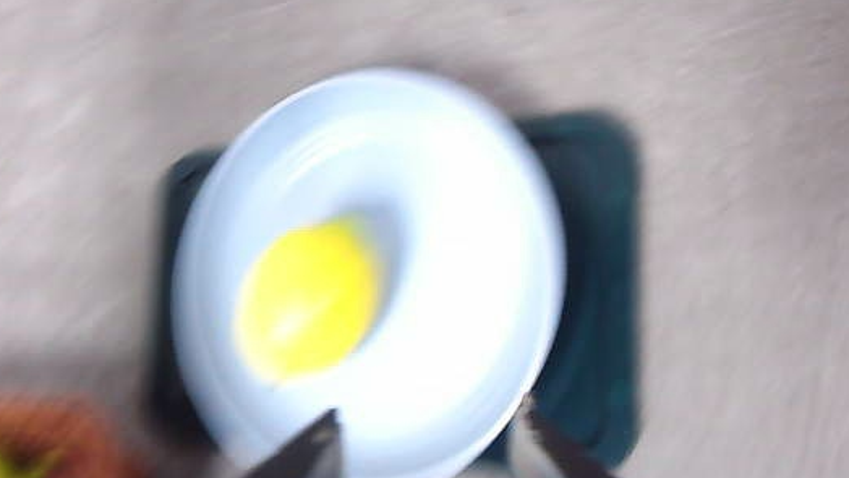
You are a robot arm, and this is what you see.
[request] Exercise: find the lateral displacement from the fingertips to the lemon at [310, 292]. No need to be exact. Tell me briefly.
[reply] Around 0.05 meters left.
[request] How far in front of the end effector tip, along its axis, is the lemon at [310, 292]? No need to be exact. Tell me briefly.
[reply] 0.18 meters ahead.
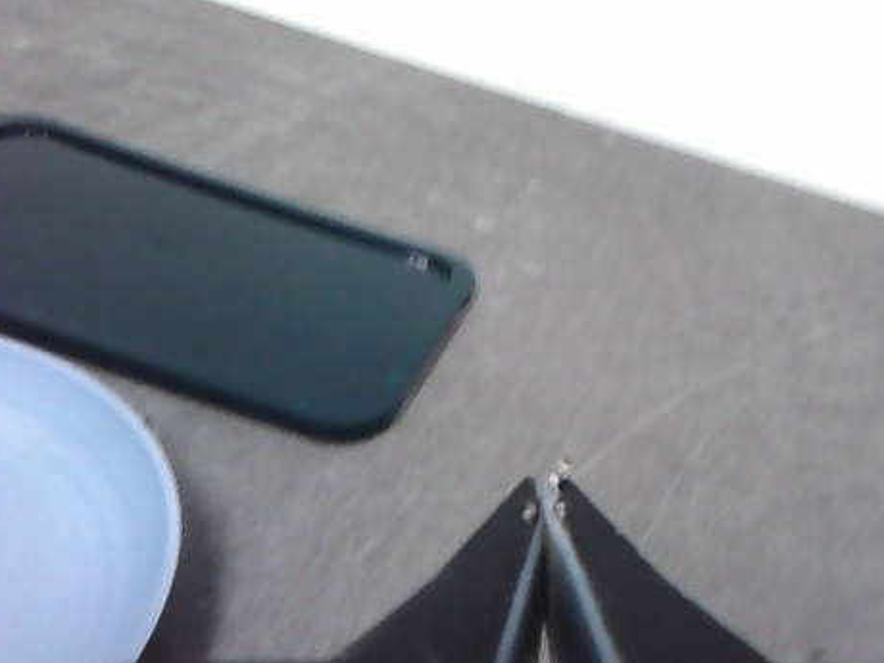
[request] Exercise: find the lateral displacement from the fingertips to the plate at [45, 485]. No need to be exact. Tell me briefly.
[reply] Around 0.16 meters left.
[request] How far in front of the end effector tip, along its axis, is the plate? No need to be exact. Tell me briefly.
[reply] 0.13 meters ahead.
